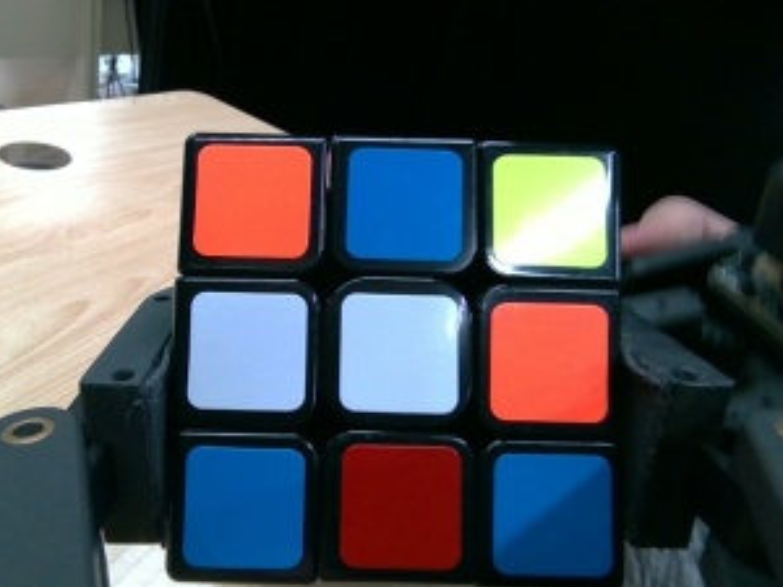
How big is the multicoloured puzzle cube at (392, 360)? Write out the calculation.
True span ≈ 6.4 cm
Endpoints: (174, 356), (615, 366)
Apparent span = √((615 - 174)² + (366 - 356)²) = 441 px
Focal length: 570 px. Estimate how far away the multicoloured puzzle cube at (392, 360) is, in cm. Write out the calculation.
Depth = focal length · true span / apparent span = 570 · 6.4 / 441 = 8.3 cm
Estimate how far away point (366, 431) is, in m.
0.081
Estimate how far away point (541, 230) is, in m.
0.084
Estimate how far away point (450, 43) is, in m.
1.102
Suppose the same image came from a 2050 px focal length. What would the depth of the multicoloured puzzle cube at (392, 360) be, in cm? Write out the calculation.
Depth = focal length · true span / apparent span = 2050 · 6.4 / 441 = 29.8 cm
